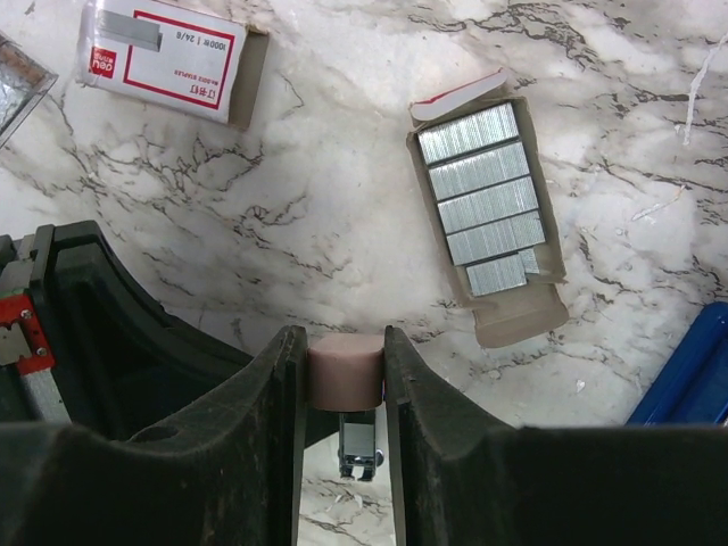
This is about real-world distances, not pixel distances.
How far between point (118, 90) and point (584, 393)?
218mm

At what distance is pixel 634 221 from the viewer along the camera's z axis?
178mm

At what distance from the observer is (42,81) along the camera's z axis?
99mm

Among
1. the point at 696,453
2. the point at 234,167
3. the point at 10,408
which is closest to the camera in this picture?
the point at 696,453

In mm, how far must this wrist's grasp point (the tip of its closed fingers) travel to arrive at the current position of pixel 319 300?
61

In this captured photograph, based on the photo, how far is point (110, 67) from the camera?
19.0 cm

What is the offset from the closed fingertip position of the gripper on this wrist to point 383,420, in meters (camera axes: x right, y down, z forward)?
(0.013, 0.039, 0.046)

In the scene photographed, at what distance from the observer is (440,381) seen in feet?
0.326

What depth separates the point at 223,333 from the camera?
220mm

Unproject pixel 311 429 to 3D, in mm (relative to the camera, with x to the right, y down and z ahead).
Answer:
(-21, 62, 197)

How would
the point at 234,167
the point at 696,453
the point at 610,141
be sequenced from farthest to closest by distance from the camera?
the point at 234,167 > the point at 610,141 > the point at 696,453

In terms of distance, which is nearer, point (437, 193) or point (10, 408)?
point (10, 408)

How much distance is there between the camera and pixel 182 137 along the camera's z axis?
0.677 ft

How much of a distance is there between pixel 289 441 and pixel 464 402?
0.123 feet

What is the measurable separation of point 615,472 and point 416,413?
5.2cm

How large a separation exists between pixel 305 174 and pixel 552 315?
0.108 m

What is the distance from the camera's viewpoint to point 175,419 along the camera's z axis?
0.264 feet

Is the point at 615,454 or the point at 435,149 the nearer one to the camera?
the point at 615,454

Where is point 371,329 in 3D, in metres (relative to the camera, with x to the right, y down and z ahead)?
(0.003, 0.023, 0.206)

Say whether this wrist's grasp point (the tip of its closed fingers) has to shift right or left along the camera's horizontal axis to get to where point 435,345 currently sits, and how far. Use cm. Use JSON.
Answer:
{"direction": "right", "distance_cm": 3.4}

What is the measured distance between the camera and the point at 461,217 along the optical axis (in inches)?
7.22

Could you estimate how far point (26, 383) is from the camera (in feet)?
0.383

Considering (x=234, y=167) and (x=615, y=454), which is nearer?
(x=615, y=454)

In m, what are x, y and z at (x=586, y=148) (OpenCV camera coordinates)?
(0.080, -0.045, 0.177)

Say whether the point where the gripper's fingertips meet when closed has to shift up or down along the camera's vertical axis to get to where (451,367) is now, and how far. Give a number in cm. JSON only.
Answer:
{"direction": "down", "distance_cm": 1.9}

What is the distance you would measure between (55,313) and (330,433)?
0.392 ft

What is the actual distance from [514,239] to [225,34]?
5.07 inches
